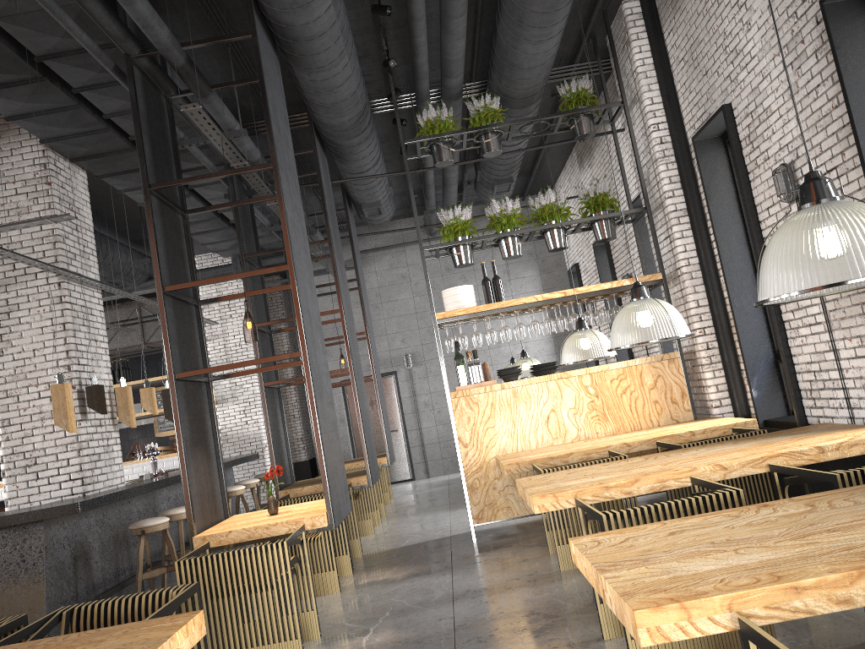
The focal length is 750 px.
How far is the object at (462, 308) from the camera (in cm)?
767.3
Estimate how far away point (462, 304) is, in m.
7.660
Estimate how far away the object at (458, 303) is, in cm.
768.4
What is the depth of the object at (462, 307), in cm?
767.7
